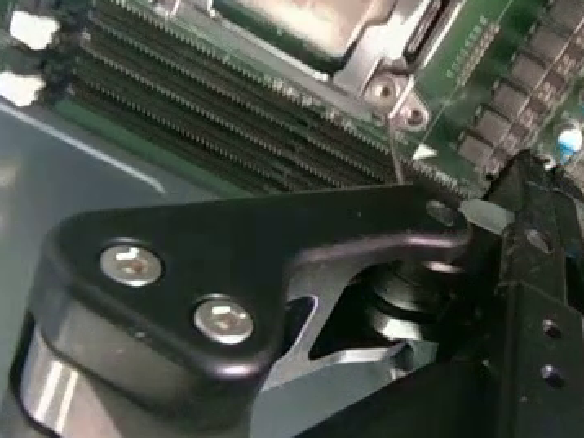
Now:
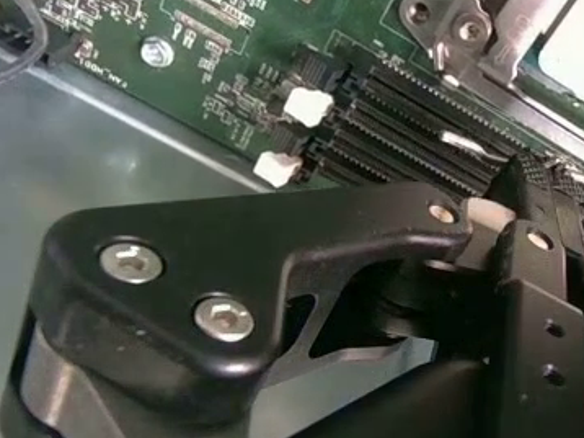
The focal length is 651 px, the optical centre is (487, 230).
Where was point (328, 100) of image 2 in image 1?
[54, 26]
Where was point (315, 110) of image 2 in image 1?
[40, 34]
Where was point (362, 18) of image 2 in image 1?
out of view
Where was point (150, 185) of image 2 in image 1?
out of view
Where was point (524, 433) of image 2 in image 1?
on the gripper
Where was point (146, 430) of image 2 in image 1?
on the gripper
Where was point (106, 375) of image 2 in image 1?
on the gripper
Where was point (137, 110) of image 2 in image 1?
out of view
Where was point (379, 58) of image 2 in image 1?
out of view
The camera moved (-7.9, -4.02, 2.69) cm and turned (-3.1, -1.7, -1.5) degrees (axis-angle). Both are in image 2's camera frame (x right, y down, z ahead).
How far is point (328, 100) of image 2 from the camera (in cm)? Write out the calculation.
Same point in image 1: (54, 26)
Lens distortion: too large to triangulate
Depth by eye ≈ 15.5 cm
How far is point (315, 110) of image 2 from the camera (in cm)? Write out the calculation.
Same point in image 1: (40, 34)
Lens distortion: too large to triangulate
Depth by eye ≈ 15.5 cm
